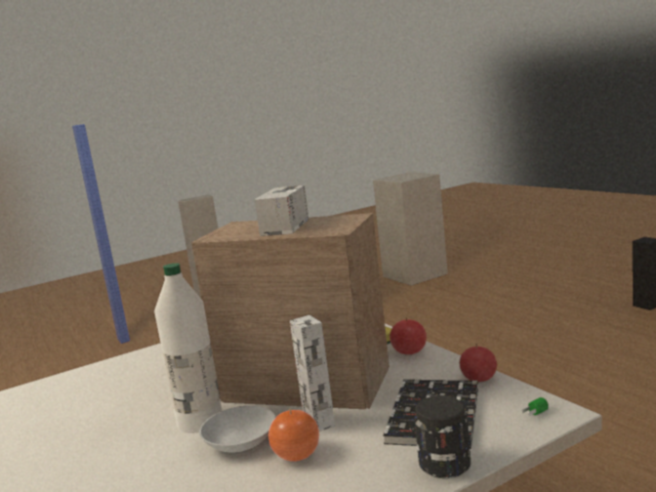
**Question:** Please give distance of the charger at column 537, row 406 from point column 348, row 462. Use inches. Answer in JSON.
**Answer:** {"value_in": 13.1}

**Question:** What's the range from the camera to the box at column 312, row 370 (inches)? Answer in JSON.
**Answer:** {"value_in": 42.4}

**Question:** camera to the charger at column 537, row 406 distance pls
Use inches. Answer in JSON.
**Answer:** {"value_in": 41.9}

